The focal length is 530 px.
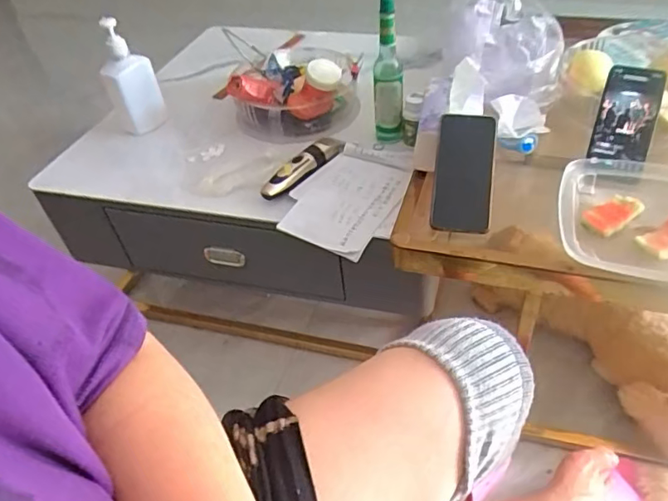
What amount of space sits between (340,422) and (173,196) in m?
0.591

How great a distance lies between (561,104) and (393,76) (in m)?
0.280

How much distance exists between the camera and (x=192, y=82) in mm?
1213

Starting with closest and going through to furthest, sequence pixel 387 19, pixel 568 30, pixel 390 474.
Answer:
pixel 390 474, pixel 387 19, pixel 568 30

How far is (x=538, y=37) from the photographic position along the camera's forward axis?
0.756 m

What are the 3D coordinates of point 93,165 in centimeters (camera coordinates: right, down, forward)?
(-42.4, -15.1, 97.2)

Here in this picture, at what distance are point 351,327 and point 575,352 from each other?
1.481 feet

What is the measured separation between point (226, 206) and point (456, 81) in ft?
1.308

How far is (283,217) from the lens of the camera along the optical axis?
811 mm

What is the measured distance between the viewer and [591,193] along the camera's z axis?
701 mm

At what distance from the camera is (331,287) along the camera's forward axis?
2.837ft

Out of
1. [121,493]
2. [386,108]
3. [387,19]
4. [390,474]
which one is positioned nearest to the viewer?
[121,493]

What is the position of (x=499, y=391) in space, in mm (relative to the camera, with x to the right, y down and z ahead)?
(133, 114, 418)

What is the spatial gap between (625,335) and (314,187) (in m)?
0.591

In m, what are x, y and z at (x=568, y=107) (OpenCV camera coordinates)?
(0.388, -0.237, 0.843)

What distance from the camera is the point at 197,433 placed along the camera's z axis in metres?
0.274

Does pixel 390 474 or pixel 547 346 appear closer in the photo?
pixel 390 474

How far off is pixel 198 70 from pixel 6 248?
1.077 m

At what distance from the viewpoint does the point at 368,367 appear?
0.451m

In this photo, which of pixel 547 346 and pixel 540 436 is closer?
pixel 540 436

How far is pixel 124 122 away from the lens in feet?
3.451

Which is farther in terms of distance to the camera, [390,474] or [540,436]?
[540,436]

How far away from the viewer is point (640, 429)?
2.760 ft
